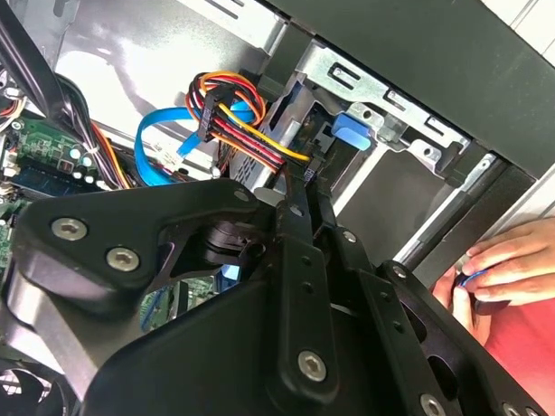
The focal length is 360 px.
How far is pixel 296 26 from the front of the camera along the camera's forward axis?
11.7cm

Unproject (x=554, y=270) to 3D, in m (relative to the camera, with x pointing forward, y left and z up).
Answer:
(0.375, -0.293, -0.066)

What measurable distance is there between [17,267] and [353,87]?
4.52 inches

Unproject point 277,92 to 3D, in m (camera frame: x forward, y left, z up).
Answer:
(0.127, 0.000, 0.041)

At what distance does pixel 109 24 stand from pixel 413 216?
245mm

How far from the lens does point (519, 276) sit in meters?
0.38

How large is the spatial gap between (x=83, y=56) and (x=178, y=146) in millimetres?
103

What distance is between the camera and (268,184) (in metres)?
0.17

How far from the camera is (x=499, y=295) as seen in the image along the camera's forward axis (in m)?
0.39

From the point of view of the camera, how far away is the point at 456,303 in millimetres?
410

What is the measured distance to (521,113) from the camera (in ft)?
0.46

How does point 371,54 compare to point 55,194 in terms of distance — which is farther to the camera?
point 55,194

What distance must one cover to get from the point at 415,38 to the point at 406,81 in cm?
1.4

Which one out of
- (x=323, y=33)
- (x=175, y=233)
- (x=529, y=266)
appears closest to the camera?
(x=175, y=233)

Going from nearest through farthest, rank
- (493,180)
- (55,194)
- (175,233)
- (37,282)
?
1. (37,282)
2. (175,233)
3. (493,180)
4. (55,194)

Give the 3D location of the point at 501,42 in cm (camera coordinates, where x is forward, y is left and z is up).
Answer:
(12.4, -7.8, 5.8)

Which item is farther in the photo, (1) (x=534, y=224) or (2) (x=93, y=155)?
(1) (x=534, y=224)

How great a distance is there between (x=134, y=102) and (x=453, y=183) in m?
0.24

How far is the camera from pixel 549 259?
374 mm

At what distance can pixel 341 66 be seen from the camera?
4.97 inches

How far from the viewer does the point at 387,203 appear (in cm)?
23.3

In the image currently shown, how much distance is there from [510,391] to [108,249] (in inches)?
3.88

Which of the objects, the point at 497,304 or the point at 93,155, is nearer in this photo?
the point at 93,155
